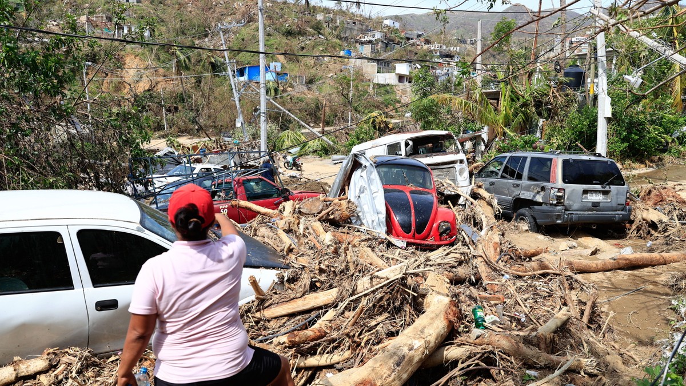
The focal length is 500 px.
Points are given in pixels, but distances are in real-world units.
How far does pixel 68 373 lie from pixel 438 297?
9.93ft

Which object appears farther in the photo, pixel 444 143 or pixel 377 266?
pixel 444 143

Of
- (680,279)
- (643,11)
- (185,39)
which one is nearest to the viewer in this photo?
(643,11)

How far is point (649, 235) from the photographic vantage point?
9.93m

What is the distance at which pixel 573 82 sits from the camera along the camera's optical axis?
20625 millimetres

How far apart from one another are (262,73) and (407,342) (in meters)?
17.7

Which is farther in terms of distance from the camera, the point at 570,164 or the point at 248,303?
the point at 570,164

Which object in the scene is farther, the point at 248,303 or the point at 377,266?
the point at 377,266

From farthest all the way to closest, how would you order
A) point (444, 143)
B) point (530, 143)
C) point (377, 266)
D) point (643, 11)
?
point (530, 143)
point (444, 143)
point (377, 266)
point (643, 11)

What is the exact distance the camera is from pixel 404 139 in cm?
1372

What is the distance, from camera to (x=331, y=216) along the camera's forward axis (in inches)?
317

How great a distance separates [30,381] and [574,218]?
8931 millimetres

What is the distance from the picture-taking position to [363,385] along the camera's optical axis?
3.51 metres

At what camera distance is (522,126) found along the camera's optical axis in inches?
810

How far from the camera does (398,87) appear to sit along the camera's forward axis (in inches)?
2210

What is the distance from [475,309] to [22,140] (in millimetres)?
7424

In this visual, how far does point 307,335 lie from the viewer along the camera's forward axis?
4141 millimetres

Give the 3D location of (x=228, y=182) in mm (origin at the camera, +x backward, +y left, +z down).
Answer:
(-12641, 2900, -276)

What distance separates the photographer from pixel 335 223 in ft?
26.9

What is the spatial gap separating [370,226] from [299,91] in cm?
4634

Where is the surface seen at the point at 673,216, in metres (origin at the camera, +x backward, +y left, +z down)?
(-9.98, -6.63, 0.47)

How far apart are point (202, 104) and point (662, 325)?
144ft

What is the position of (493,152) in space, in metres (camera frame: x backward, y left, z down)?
(-18.81, -5.70, -1.51)
